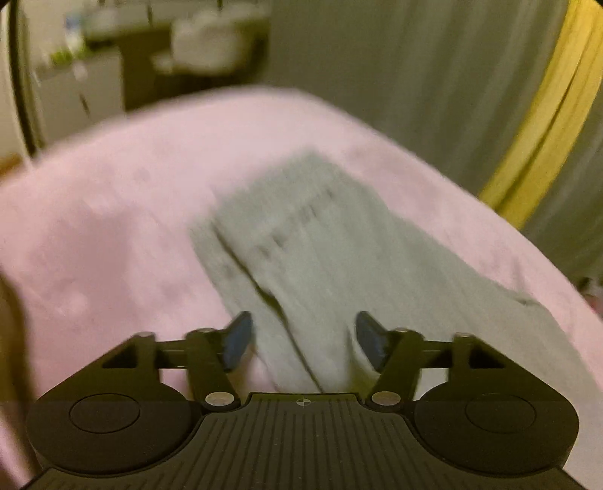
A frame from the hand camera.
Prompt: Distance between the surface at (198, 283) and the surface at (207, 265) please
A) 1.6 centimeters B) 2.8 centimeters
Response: A

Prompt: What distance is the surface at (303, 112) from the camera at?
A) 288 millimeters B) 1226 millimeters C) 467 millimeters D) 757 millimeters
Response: C

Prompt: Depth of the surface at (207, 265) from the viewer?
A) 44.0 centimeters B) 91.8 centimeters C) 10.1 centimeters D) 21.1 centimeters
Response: D

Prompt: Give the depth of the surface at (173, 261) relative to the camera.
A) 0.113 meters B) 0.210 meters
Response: B

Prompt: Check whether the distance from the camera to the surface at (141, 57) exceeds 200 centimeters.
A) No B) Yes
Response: A

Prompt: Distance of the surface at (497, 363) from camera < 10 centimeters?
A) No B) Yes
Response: B

